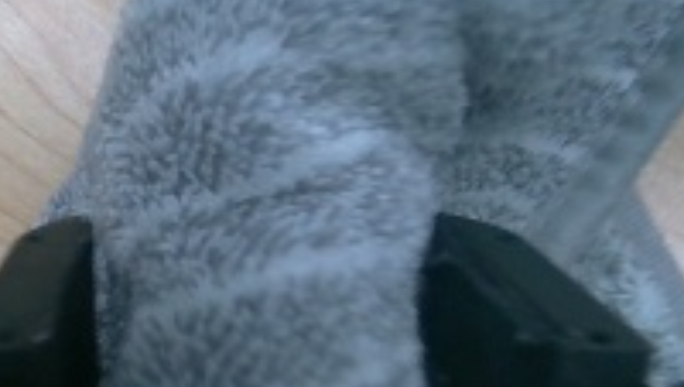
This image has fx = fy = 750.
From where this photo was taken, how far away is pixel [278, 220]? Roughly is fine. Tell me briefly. Approximately 8 cm.
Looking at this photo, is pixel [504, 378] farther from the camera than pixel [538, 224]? no
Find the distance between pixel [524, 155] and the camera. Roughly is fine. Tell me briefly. Estimated at 11 cm.
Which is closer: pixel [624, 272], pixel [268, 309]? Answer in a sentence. The closer one is pixel [268, 309].
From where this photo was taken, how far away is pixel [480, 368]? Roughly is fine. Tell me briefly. Roughly 8 cm.
